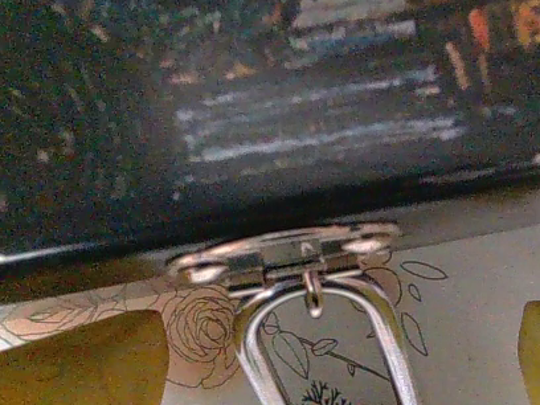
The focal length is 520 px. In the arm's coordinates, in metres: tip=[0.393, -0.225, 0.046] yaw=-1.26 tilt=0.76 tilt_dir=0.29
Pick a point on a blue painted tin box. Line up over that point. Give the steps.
Blue painted tin box: pixel (343, 24)
Where the gripper would land: (340, 327)
Error right in the picture ≈ 0.000 m
Error up in the picture ≈ 0.030 m
Picture right, in the arm's axes = (cos(yaw), sin(yaw)) = (cos(-1.26), sin(-1.26)) = (0.306, -0.952)
Picture up, in the arm's axes = (-sin(yaw), cos(yaw)) = (0.952, 0.306)
Move = error right · picture right + error up · picture up = 0.000 · (0.306, -0.952) + 0.030 · (0.952, 0.306) = (0.029, 0.009) m
Target = tip + move = (0.393, -0.225) + (0.029, 0.009) = (0.422, -0.216) m
Distance to move = √(0.029² + 0.009²) = 0.030 m
Lined up already (within 0.02 m)? 0.030 ≥ 0.02, so no
